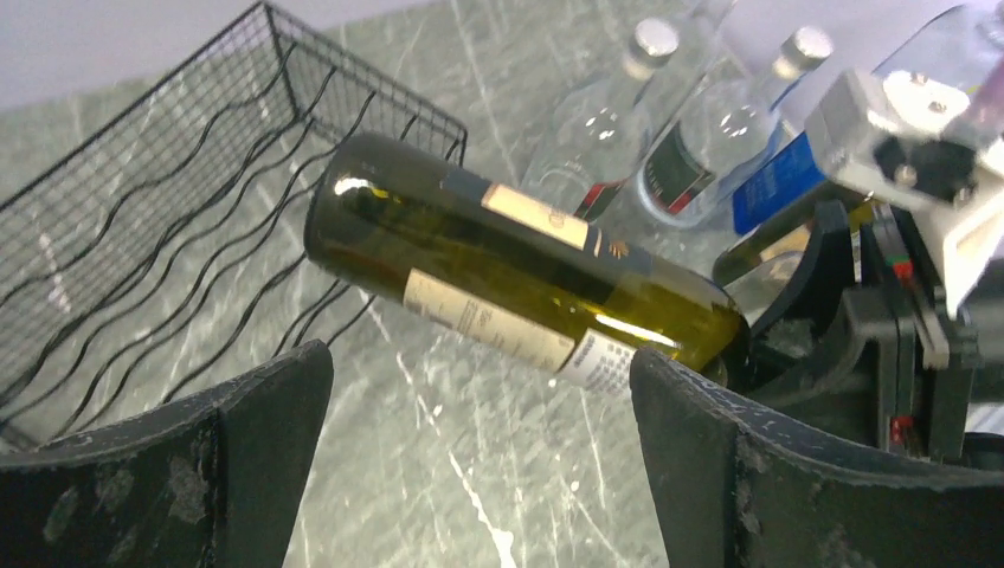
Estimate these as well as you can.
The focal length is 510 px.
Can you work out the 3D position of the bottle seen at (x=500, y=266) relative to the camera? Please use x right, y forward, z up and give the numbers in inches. (0.0, 8.6, 0.3)
